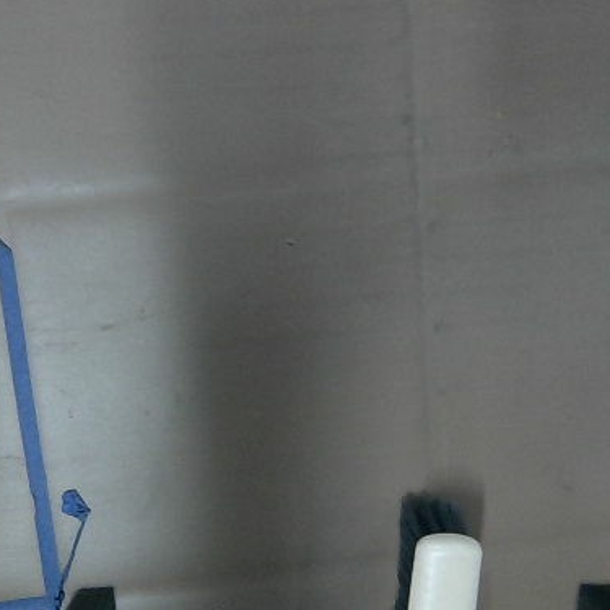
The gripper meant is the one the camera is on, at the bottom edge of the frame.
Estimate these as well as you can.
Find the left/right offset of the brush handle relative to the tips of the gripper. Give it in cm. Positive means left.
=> -7.1
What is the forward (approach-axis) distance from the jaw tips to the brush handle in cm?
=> 25.2
